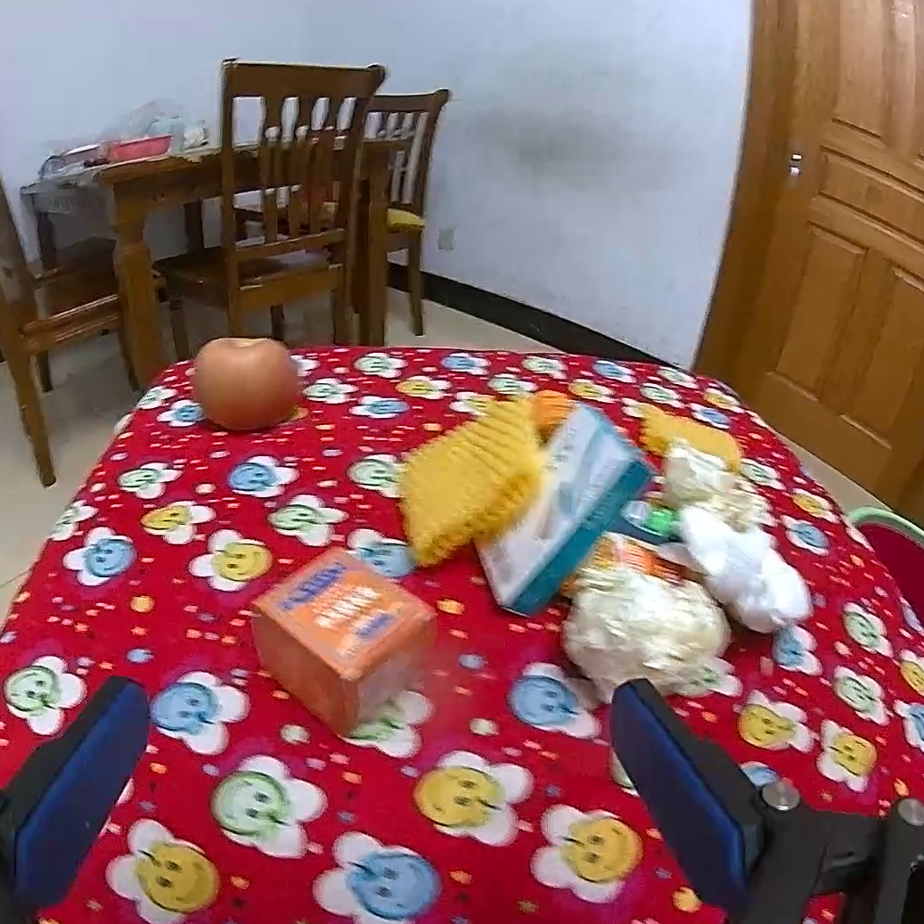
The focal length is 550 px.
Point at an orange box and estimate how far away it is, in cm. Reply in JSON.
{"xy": [338, 632], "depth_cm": 18.4}
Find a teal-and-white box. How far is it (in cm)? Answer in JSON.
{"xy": [595, 470], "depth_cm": 21.3}
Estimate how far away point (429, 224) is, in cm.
205.1
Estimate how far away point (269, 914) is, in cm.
14.2
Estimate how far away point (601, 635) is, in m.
0.191
